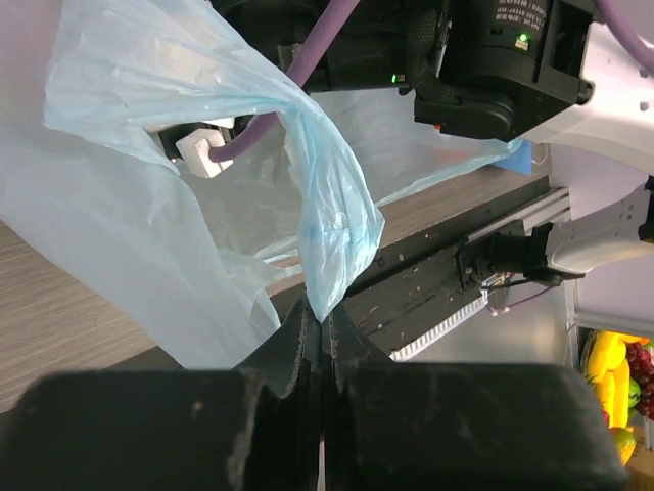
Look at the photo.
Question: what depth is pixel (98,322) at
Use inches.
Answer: 13.2 in

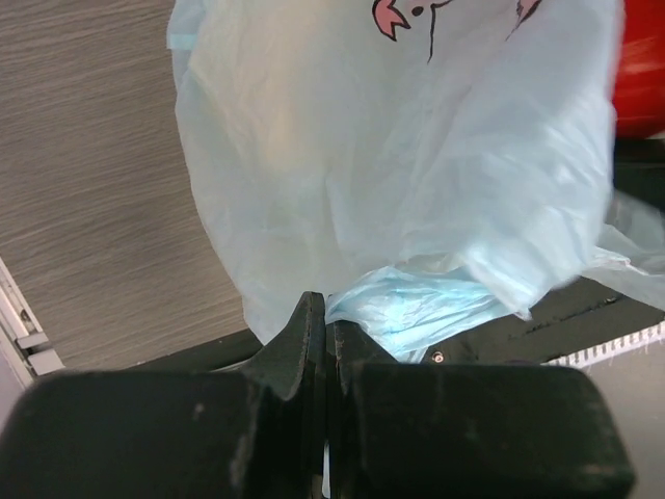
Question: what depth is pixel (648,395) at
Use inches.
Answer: 18.3 in

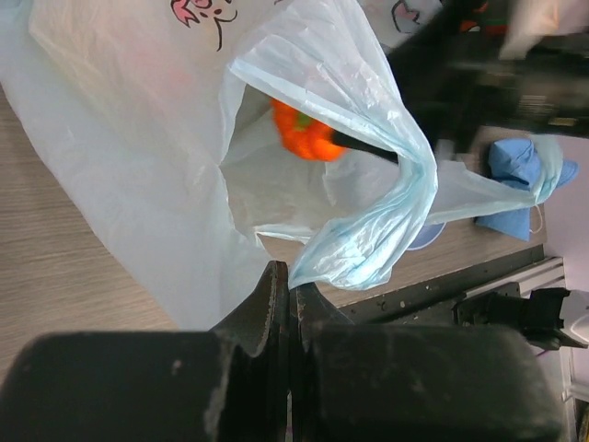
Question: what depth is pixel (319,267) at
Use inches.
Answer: 4.5 in

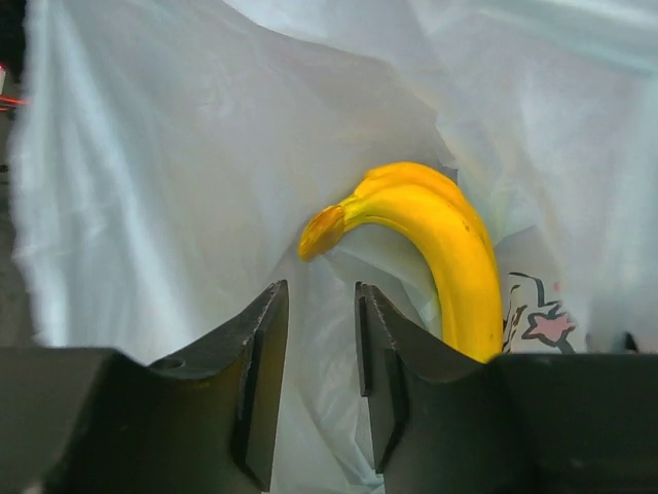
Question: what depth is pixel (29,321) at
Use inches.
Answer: 11.3 in

